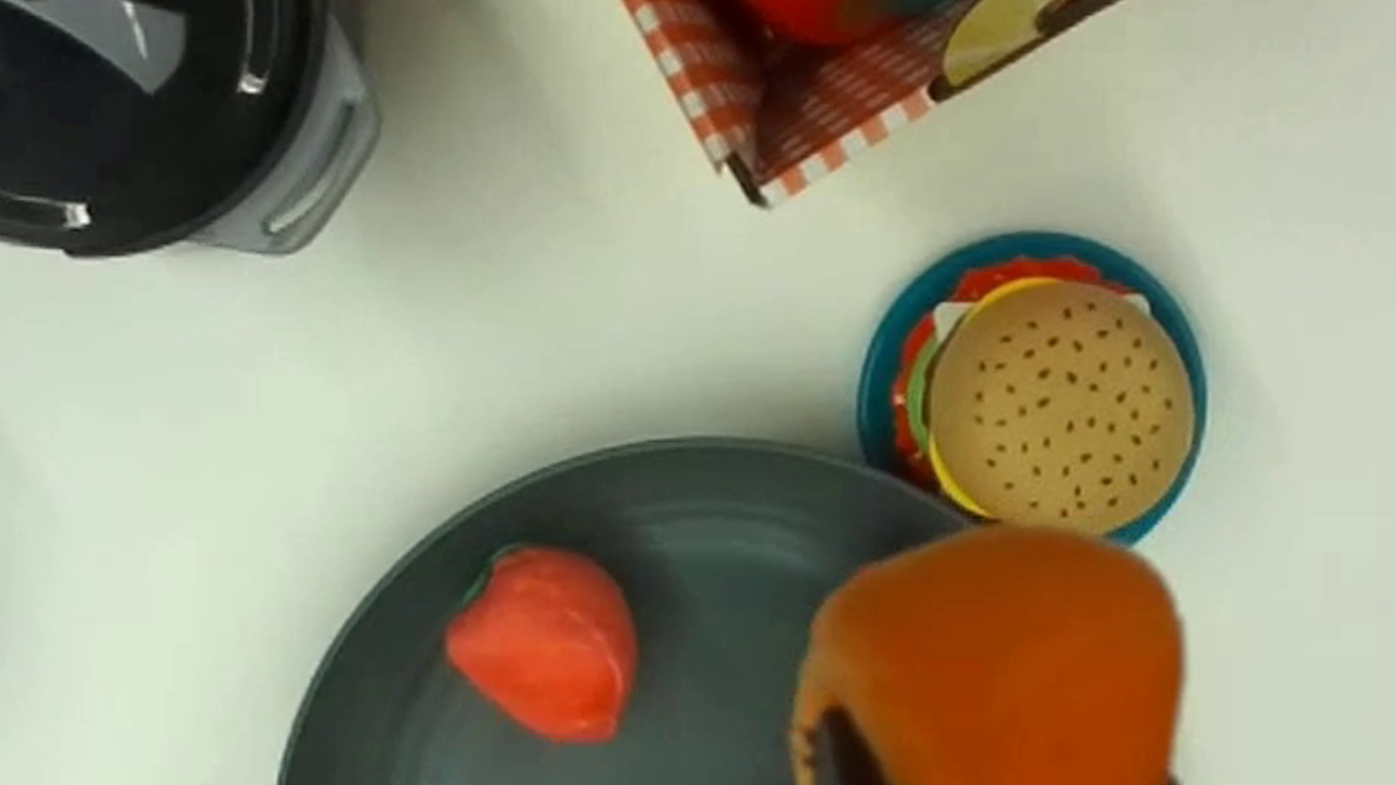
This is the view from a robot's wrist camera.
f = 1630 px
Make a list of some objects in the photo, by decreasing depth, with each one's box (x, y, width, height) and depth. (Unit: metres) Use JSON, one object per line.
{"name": "teal plate", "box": [856, 231, 355, 312], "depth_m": 0.475}
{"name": "red toy tomato", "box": [445, 547, 193, 196], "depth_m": 0.439}
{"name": "toy hamburger", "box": [923, 280, 277, 256], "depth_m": 0.419}

